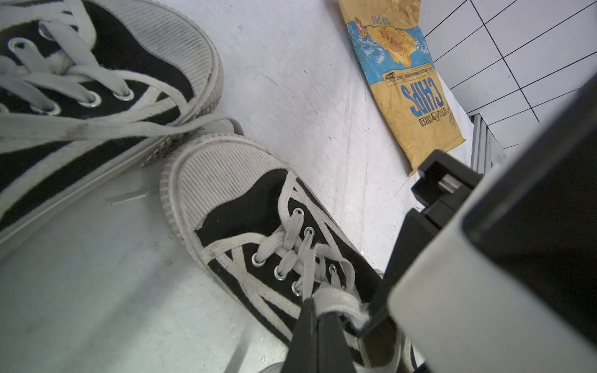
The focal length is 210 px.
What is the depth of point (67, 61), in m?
0.102
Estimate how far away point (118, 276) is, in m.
0.122
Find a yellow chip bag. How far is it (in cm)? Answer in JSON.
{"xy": [386, 35], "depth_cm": 33.2}
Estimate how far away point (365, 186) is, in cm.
25.2
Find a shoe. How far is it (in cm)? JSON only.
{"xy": [258, 232], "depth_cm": 13.5}
